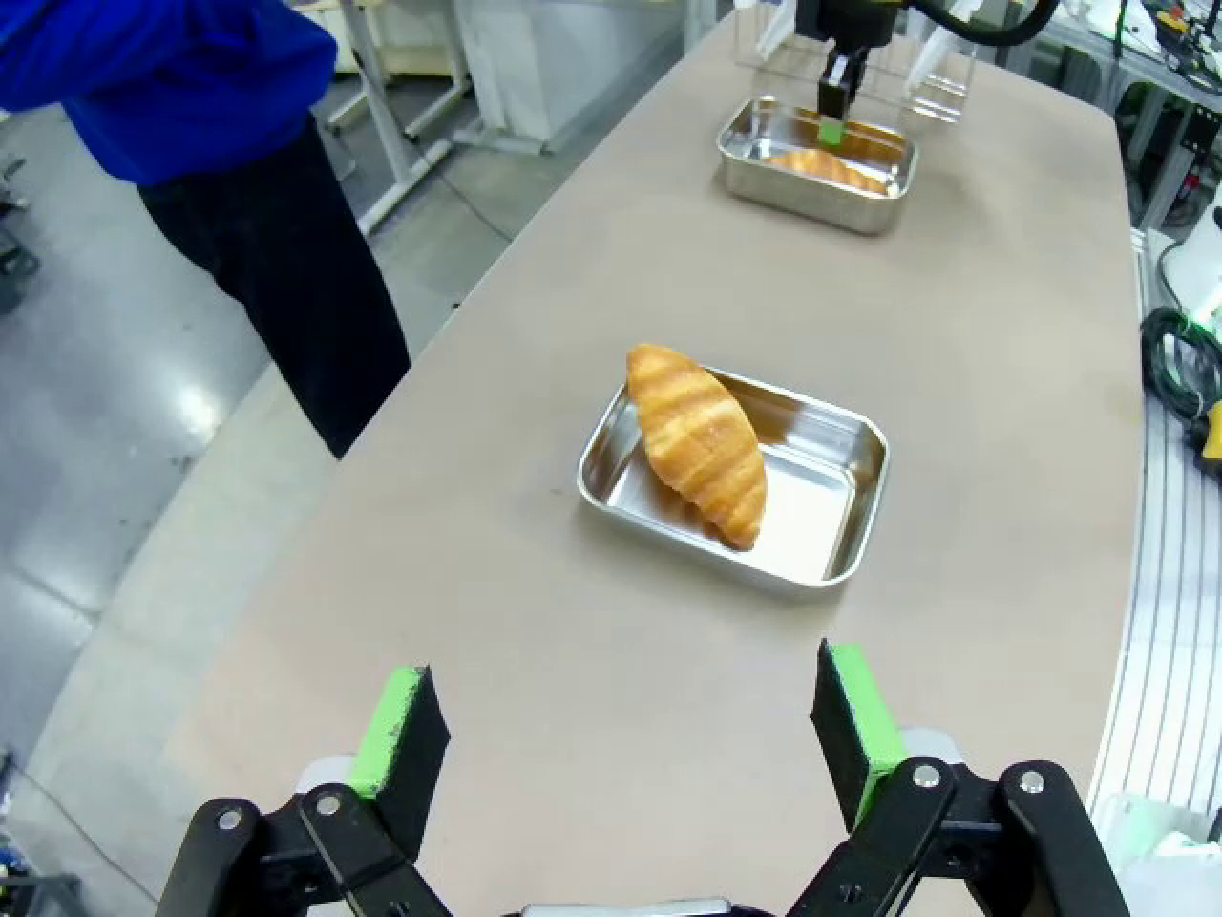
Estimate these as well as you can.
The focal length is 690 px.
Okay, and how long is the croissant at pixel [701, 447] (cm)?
12.4
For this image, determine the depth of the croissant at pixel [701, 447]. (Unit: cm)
42.3
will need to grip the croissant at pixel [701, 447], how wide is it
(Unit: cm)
6.6
